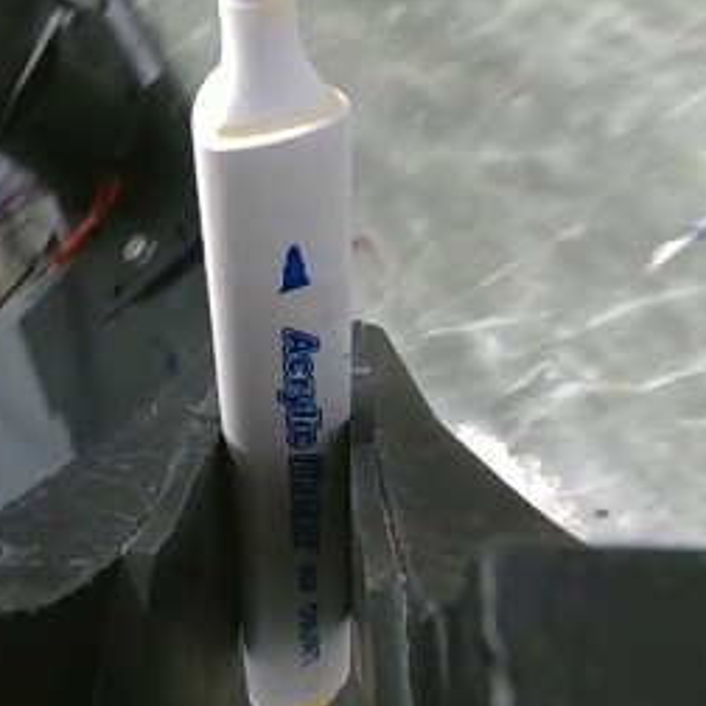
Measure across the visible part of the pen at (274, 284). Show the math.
True span ≈ 1.3 cm
Opposite edges: (208, 284), (348, 284)
Span in pixels = 348 - 208 = 140 px
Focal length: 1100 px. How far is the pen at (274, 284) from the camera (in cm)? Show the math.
Distance = focal length × true span / span in pixels = 1100 × 1.3 / 140 = 10.2 cm
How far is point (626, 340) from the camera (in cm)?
36.7
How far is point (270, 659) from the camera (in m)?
0.12
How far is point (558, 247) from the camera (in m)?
0.40
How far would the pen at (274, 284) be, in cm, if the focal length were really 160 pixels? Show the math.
Distance = focal length × true span / span in pixels = 160 × 1.3 / 140 = 1.5 cm
